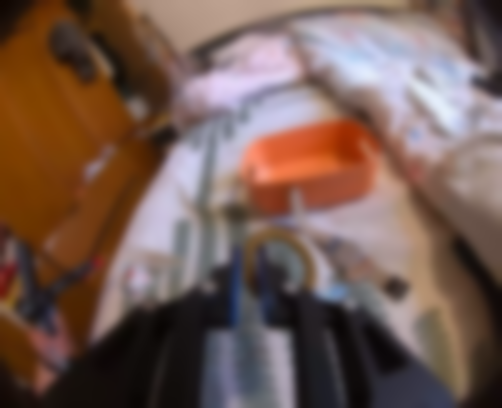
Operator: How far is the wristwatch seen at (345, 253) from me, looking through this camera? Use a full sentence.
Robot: The range from the camera to the wristwatch seen at (345, 253) is 19.8 cm.
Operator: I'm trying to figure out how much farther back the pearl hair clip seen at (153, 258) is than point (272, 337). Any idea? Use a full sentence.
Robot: The additional distance from the camera to the pearl hair clip seen at (153, 258), beyond point (272, 337), is 14.1 cm.
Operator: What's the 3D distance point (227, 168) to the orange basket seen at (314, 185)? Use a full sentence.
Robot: As the crow flies, point (227, 168) to the orange basket seen at (314, 185) is 26.6 cm.
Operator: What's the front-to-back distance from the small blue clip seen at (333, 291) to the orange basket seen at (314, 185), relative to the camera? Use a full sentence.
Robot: The depth of the orange basket seen at (314, 185) minus the depth of the small blue clip seen at (333, 291) comes out to 5.3 cm.
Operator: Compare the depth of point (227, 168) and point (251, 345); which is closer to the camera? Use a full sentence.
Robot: Of point (227, 168) and point (251, 345), the one in front from the camera's view is point (251, 345).
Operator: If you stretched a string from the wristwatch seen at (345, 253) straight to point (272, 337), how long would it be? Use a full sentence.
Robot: The wristwatch seen at (345, 253) and point (272, 337) sit about 12.3 cm from each other.
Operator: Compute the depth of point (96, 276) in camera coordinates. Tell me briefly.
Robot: Point (96, 276) has a depth from the camera of 73.0 cm.
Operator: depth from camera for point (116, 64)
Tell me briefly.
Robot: The depth of point (116, 64) is 102.2 cm.
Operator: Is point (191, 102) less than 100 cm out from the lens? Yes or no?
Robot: yes
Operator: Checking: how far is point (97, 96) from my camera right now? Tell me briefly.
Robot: The camera depth at point (97, 96) is 91.3 cm.
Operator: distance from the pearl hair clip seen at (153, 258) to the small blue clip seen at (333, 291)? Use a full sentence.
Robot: As the crow flies, the pearl hair clip seen at (153, 258) to the small blue clip seen at (333, 291) is 28.4 cm.
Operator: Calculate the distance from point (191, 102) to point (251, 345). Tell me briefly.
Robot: The estimated distance from point (251, 345) to point (191, 102) is 89.6 cm.
